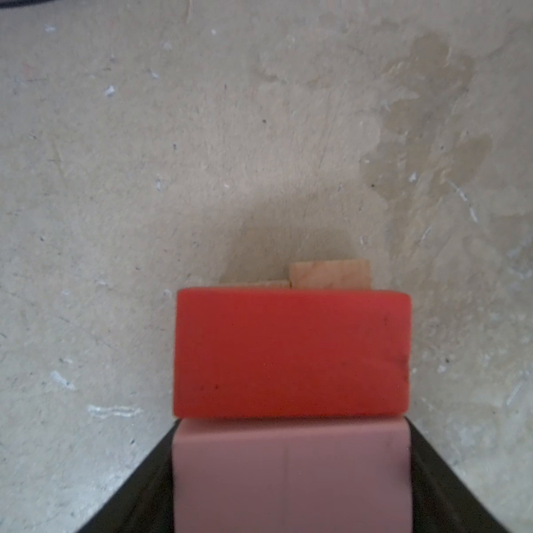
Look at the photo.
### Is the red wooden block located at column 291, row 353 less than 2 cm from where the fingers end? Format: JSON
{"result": false}

